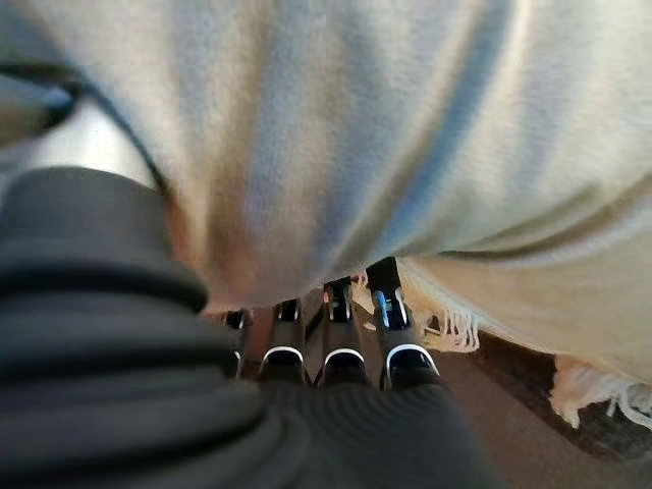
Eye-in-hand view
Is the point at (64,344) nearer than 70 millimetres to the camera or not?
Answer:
Yes.
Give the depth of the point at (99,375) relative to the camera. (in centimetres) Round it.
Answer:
5 centimetres.
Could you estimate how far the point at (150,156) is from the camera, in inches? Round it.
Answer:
3 inches.
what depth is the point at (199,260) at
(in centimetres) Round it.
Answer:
8 centimetres.
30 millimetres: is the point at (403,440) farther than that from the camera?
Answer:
Yes.
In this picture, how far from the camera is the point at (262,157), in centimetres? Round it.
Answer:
7 centimetres.
